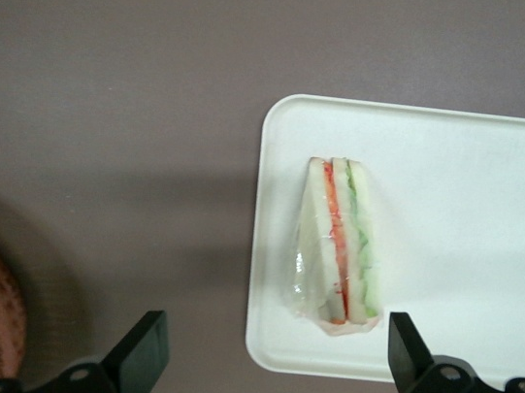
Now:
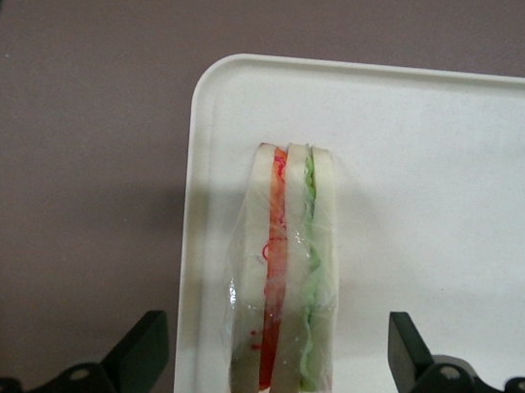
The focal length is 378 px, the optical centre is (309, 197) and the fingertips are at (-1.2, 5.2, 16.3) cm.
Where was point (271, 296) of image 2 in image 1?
[340, 262]
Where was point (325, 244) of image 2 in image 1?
[368, 228]
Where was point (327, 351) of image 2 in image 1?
[379, 294]
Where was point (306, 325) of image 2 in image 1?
[364, 279]
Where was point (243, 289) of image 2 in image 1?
[323, 259]
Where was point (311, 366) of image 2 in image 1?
[372, 301]
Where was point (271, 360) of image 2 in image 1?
[346, 299]
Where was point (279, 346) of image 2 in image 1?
[351, 291]
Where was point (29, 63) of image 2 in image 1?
[128, 94]
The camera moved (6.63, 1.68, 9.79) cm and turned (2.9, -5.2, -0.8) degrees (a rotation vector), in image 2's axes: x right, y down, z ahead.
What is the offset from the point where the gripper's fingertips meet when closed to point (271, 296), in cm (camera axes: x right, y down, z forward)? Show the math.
Same point in image 1: (340, 262)
Lens distortion: small
With the camera's turn undone = (340, 262) rotated by (-2.9, 5.2, 0.8) degrees = (374, 283)
Shift in x = 374 - 271 = 103 px
Pixels from centre = 374 - 309 = 65 px
Depth = (focal length * move right - pixels from centre * move ahead) / shift = (378 * 6.63 - 65 * 9.79) / 103 = (2506.14 - 636.35) / 103 = 1869.79 / 103 = 18.2 cm
Right of the camera = (x - centre x) * depth / focal length = (271 - 309) * 18.2 / 378 = -1.8 cm
Down from the camera = (y - centre y) * depth / focal length = (296 - 197) * 18.2 / 378 = 4.8 cm
Offset = (right, down, depth) - fingertips = (-1.8, 4.8, 18.2) - (-1.2, 5.2, 16.3) = (-0.6, -0.4, 1.9) cm
Between the fingers? no
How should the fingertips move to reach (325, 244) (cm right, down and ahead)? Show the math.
Same point in image 1: (368, 228)
Lens distortion: small
With the camera's turn undone = (368, 228) rotated by (-2.9, 5.2, 0.8) degrees = (404, 249)
Shift in x = 404 - 325 = 79 px
Pixels from centre = 404 - 309 = 95 px
Depth = (focal length * move right - pixels from centre * move ahead) / shift = (378 * 6.63 - 95 * 9.79) / 79 = (2506.14 - 930.05) / 79 = 1576.09 / 79 = 20.0 cm
Right of the camera = (x - centre x) * depth / focal length = (325 - 309) * 20.0 / 378 = 0.8 cm
Down from the camera = (y - centre y) * depth / focal length = (244 - 197) * 20.0 / 378 = 2.5 cm
Offset = (right, down, depth) - fingertips = (0.8, 2.5, 20.0) - (-1.2, 5.2, 16.3) = (2.0, -2.7, 3.7) cm
Between the fingers? no
